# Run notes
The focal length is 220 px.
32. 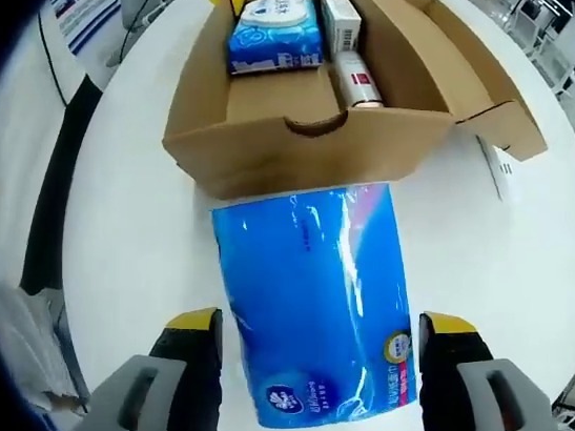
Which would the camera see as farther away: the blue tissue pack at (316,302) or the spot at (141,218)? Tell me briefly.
The more distant is the spot at (141,218).
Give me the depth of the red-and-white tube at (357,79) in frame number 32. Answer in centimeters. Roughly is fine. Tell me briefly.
I'd say 17 cm.
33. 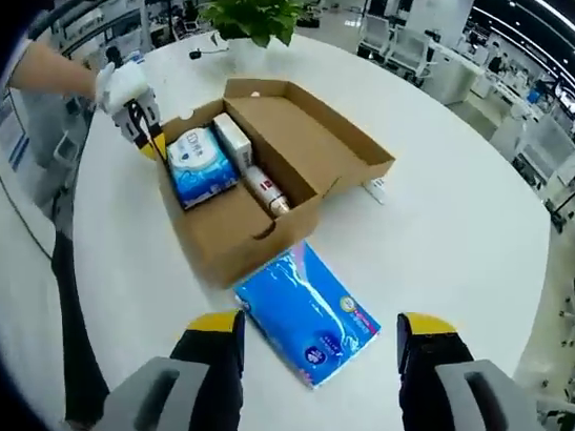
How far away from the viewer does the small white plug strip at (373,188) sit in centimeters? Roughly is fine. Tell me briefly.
Somewhere near 37 cm.
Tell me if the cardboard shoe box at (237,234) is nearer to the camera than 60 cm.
Yep
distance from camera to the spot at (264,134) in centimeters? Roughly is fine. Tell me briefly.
It's about 31 cm away.
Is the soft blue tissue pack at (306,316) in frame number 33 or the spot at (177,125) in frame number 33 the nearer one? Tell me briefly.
The soft blue tissue pack at (306,316) in frame number 33 is in front.
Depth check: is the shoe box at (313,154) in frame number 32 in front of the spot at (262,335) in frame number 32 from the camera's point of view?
Nope
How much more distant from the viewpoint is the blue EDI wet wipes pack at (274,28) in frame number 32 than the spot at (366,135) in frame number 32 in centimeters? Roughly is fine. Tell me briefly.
The blue EDI wet wipes pack at (274,28) in frame number 32 sits 6 cm further back.
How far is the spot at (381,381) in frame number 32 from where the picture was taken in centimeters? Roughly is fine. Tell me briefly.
It's roughly 8 cm from the lens.
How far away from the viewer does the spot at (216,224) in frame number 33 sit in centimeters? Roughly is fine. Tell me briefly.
Roughly 33 cm.
